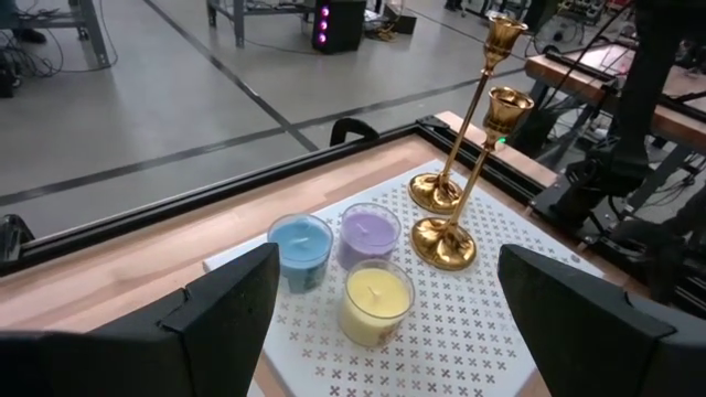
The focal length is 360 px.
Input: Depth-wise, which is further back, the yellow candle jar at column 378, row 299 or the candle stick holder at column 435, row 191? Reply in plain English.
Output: Looks like the candle stick holder.
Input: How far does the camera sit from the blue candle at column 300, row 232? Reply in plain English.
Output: About 287 mm from the camera.
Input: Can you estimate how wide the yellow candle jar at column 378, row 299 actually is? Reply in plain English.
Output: I'd estimate 44 mm.
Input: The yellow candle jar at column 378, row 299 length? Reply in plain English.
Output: I'd guess 63 mm.
